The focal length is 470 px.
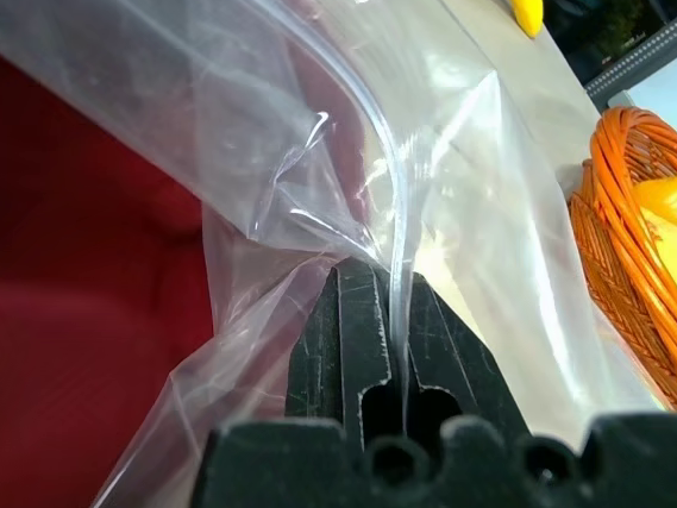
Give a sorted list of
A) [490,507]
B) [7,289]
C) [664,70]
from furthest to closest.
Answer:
[664,70], [7,289], [490,507]

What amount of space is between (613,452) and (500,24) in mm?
521

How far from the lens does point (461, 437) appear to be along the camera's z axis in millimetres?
60

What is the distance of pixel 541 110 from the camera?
44.9 centimetres

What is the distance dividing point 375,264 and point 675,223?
0.344m

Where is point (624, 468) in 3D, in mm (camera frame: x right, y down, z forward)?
(33, 25, 54)

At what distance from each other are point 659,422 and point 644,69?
0.786 m

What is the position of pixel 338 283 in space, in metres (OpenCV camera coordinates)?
(0.000, 0.005, 0.084)

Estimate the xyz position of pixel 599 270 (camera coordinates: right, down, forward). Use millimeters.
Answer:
(154, 10, 274)

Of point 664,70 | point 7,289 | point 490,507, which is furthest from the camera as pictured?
point 664,70

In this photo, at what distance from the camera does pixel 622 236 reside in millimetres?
249

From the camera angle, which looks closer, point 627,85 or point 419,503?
point 419,503

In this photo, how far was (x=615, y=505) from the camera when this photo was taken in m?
0.050

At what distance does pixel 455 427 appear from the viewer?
6.1 centimetres

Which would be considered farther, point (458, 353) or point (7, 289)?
point (7, 289)

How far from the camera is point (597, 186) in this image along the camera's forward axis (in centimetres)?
26.8

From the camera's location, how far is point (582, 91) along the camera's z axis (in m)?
0.528

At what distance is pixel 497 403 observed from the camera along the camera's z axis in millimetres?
65

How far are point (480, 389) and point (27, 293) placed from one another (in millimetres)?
141

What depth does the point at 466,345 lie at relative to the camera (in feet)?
0.236

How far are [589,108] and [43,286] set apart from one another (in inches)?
21.42
